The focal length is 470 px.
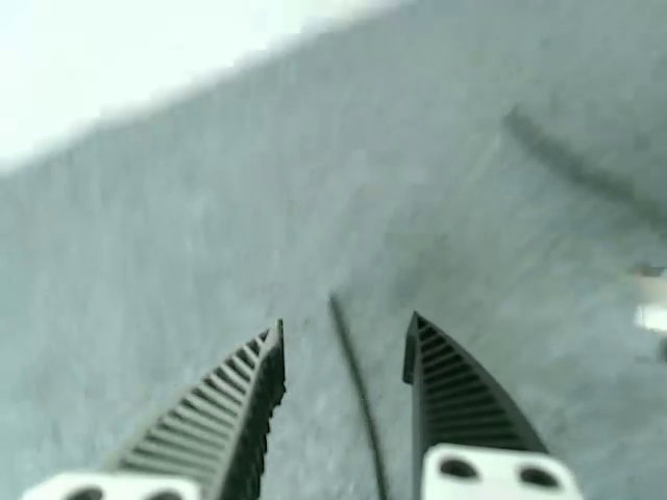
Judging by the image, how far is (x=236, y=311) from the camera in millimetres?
307

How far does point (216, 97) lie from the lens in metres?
0.381

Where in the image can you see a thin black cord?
(361, 391)

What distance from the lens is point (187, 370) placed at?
0.297 meters

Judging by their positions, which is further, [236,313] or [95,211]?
[95,211]

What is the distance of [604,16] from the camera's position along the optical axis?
34.5 cm

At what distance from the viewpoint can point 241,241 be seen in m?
0.327

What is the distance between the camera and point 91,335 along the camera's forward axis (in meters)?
0.319

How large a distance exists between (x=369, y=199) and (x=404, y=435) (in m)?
0.151

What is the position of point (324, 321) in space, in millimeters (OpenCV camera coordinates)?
(-4, 44, 294)

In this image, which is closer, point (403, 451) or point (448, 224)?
point (403, 451)

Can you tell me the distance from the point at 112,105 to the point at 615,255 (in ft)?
1.242

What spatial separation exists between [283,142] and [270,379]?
0.887ft

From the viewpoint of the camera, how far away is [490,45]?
35.3 cm

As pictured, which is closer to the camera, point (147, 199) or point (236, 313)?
point (236, 313)

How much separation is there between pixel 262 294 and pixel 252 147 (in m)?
0.118

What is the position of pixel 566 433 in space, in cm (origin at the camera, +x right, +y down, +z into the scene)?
(12.3, 9.5, 24.7)

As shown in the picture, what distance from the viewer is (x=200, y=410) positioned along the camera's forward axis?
91mm
